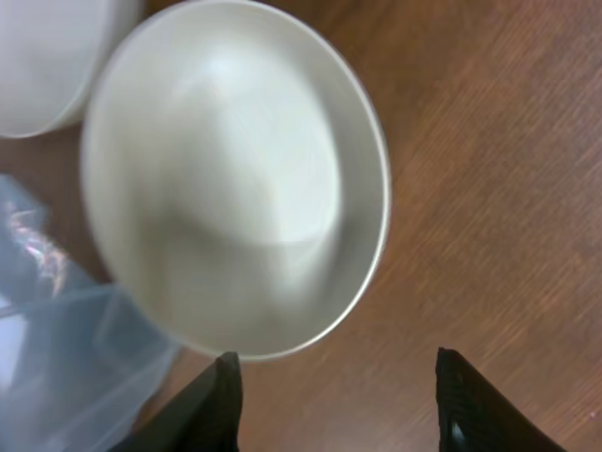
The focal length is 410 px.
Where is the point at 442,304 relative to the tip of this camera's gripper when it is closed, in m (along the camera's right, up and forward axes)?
(0.078, -0.012, 0.143)

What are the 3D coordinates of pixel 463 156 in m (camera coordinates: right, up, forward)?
(0.089, 0.038, 0.217)

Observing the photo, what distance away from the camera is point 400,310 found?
0.249m

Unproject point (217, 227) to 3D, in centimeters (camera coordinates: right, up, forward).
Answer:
(-5.9, -0.1, 29.6)

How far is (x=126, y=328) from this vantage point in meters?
0.357

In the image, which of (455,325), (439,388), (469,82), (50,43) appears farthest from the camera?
(50,43)

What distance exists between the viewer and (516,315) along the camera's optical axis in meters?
0.221

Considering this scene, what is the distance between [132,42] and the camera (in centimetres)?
23.4

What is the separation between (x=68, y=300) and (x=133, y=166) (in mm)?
178

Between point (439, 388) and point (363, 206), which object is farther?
point (363, 206)

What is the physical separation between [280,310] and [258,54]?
0.163 meters

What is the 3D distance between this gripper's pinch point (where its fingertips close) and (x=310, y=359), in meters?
0.198

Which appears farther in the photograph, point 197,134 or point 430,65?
point 197,134

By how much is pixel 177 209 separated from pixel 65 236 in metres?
0.133

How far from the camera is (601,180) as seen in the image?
191 millimetres

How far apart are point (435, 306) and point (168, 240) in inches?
7.34

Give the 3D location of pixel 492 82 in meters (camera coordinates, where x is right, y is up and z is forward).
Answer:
(0.100, 0.075, 0.204)

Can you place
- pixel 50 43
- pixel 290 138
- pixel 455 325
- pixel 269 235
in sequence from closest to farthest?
pixel 455 325 < pixel 290 138 < pixel 269 235 < pixel 50 43

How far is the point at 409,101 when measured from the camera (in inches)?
8.81

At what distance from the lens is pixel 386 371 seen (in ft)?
0.856

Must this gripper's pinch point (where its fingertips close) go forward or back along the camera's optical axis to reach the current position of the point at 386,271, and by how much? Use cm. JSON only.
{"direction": "forward", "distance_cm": 15.4}

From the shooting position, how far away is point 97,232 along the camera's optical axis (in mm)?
273

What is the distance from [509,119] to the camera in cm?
20.4

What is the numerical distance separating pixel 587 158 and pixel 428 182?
79 mm

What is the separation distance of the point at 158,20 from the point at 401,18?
13.2 centimetres

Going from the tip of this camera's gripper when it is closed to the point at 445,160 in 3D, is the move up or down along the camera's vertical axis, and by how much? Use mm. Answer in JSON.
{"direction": "up", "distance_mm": 71}

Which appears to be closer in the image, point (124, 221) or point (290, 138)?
point (290, 138)
